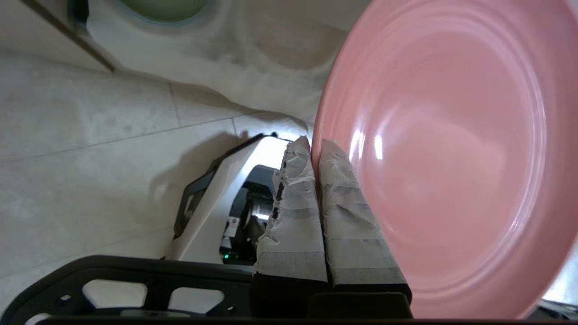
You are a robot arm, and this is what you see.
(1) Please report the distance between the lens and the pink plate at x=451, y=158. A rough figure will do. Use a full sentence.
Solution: The image puts the pink plate at x=451, y=158 at a depth of 174 millimeters.
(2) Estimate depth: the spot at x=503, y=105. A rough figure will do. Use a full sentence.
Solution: The spot at x=503, y=105 sits 177 millimeters from the camera.
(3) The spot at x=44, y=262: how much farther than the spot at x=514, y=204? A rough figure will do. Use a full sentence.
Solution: The spot at x=44, y=262 is farther from the camera than the spot at x=514, y=204 by 753 millimeters.
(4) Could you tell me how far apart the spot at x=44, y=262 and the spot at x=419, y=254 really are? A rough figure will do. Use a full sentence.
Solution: Going straight from the spot at x=44, y=262 to the spot at x=419, y=254 covers 1189 millimeters.
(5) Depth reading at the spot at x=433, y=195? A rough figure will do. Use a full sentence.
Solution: From the look of it, the spot at x=433, y=195 is 174 millimeters from the camera.
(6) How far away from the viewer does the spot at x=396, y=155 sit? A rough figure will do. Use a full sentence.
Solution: The spot at x=396, y=155 lies at roughly 164 millimeters from the camera.
